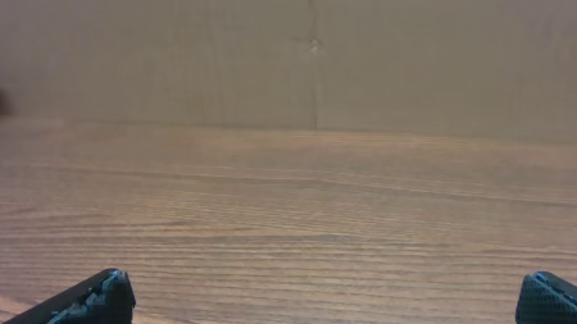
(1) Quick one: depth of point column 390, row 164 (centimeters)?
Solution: 53.7 cm.
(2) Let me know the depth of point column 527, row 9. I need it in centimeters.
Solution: 49.3 cm.
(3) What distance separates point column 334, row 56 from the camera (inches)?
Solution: 23.1 in.
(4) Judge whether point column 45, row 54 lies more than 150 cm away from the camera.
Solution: No.
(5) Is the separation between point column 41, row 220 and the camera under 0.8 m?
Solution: Yes.
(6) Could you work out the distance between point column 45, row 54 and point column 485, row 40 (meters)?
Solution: 0.676 m.
